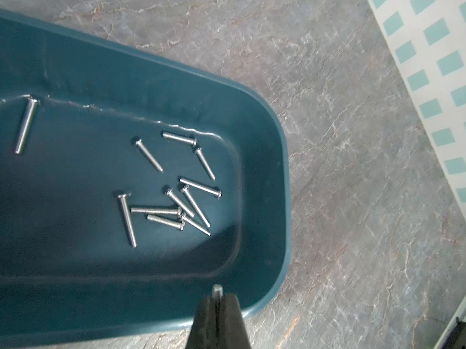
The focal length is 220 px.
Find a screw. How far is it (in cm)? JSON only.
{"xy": [139, 142], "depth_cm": 19.3}
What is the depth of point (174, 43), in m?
0.234
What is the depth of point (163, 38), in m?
0.230
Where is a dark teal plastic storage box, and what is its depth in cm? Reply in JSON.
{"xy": [21, 269], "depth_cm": 15.2}
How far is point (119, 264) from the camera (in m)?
0.175
